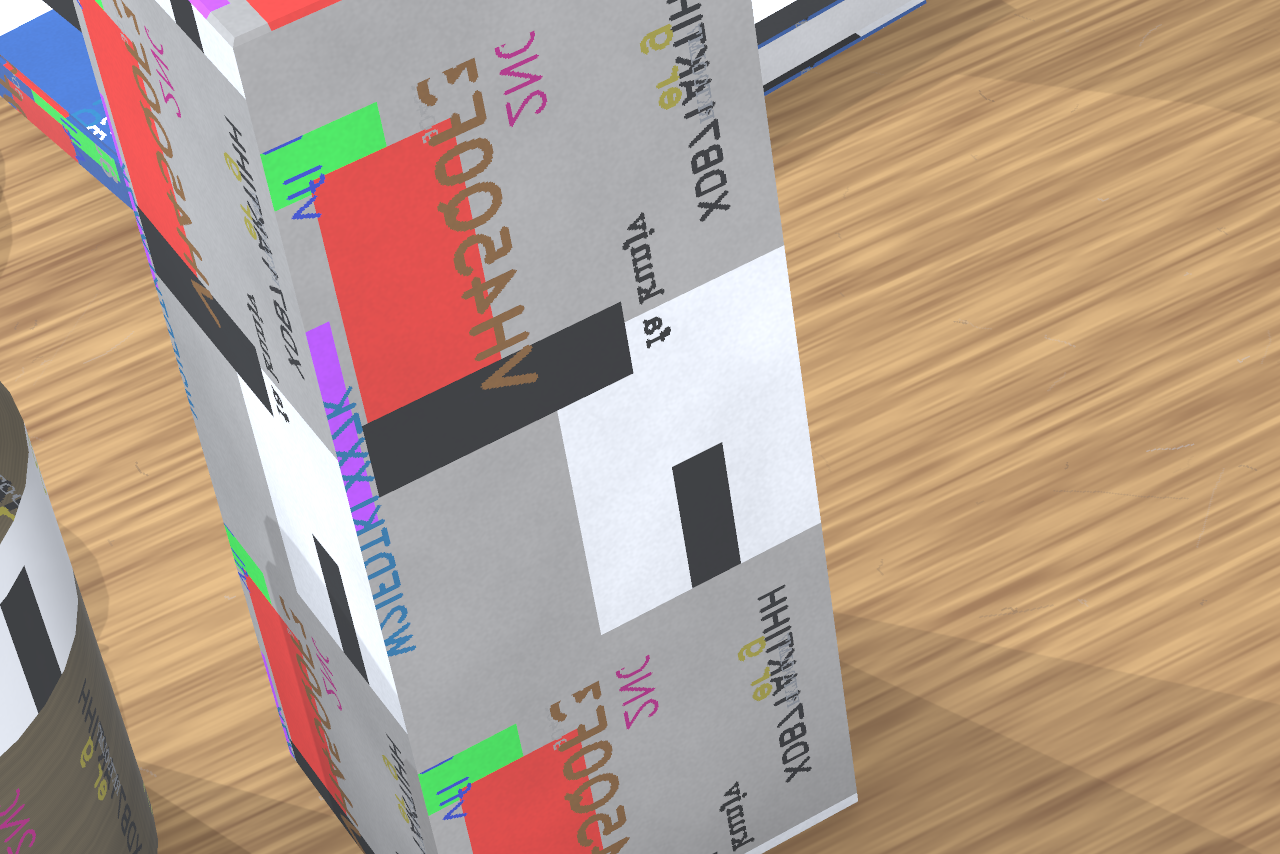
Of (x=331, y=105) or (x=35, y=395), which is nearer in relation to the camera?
(x=331, y=105)

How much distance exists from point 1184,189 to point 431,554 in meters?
0.24

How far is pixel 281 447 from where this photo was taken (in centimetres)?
52.0

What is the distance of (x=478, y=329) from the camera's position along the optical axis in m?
0.49

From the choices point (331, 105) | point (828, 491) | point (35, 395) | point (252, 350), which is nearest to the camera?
point (331, 105)

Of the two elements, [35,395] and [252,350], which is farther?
[35,395]

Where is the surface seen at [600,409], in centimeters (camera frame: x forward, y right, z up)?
(51.4, -0.6, 0.3)

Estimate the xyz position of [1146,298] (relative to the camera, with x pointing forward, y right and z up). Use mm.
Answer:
(680, 96, 24)

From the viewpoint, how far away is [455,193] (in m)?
0.48

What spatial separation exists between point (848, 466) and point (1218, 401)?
0.226 ft

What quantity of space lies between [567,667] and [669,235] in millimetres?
75

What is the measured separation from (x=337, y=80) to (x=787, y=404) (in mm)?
106

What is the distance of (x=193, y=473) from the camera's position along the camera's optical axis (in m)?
0.68

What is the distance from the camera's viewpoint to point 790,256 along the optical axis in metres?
0.70

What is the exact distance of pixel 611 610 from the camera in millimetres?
538

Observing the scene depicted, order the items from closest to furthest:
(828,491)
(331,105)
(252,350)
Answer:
1. (331,105)
2. (252,350)
3. (828,491)

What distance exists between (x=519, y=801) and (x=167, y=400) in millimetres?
174

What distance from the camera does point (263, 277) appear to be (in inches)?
19.07

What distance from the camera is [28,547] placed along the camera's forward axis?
1.763 ft

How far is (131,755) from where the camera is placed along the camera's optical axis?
0.59 meters

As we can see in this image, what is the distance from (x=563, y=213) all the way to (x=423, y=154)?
0.088 feet

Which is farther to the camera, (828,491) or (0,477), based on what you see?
(828,491)

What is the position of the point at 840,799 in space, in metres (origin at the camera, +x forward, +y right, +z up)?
(0.592, 0.033, -0.062)
